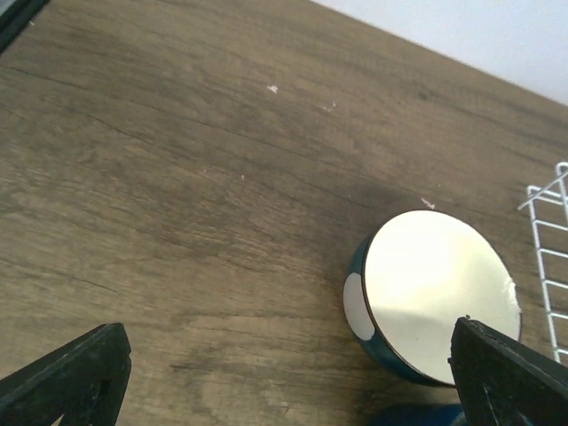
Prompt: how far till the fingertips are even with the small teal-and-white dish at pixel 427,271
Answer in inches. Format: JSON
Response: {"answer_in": 6.0}

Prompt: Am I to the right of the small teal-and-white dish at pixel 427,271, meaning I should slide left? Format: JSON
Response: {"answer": false}

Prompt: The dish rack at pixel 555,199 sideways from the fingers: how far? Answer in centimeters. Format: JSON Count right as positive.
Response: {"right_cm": 29.5}

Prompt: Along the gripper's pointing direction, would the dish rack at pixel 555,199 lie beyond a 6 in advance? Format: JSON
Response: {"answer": true}

